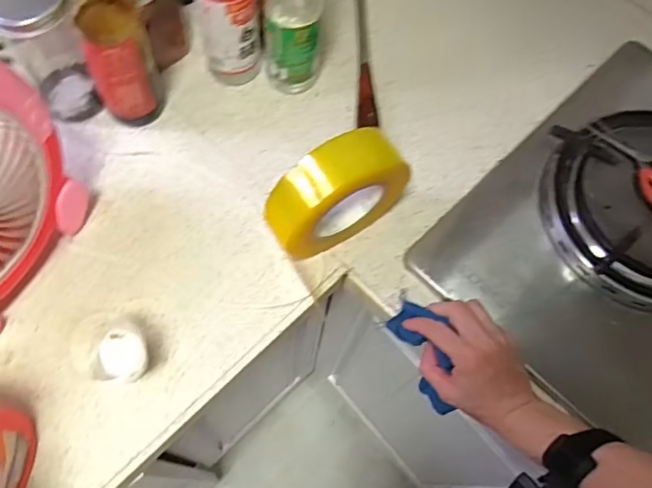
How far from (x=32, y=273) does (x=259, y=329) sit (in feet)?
0.807

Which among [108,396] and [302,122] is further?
[302,122]

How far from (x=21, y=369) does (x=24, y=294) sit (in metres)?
0.079

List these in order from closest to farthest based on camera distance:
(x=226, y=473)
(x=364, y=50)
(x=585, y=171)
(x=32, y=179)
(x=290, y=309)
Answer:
(x=32, y=179)
(x=290, y=309)
(x=585, y=171)
(x=364, y=50)
(x=226, y=473)

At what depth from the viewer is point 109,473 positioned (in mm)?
492

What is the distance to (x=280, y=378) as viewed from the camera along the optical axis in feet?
3.478

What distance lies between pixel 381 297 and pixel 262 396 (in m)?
0.586

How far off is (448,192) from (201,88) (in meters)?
0.327

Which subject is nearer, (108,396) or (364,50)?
(108,396)

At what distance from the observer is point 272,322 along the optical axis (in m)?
0.565

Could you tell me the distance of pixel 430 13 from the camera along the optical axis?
2.931 feet

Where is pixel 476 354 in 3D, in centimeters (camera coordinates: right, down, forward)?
(13.4, 10.0, 50.3)

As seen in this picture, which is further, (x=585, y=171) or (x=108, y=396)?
(x=585, y=171)

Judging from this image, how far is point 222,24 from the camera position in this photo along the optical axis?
0.599 metres

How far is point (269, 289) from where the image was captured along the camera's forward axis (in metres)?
0.580

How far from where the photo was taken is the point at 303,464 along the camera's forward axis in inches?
50.90

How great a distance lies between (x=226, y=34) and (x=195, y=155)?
0.449 feet

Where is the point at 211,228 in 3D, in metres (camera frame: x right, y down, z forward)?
(-0.128, -0.017, 0.604)

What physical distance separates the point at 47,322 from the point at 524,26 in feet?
2.423

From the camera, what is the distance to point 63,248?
578mm

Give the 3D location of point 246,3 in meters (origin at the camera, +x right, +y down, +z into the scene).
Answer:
(-0.086, -0.252, 0.592)

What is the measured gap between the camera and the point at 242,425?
44.02 inches

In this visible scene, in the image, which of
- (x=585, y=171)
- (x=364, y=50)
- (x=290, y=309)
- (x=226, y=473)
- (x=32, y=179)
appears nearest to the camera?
(x=32, y=179)
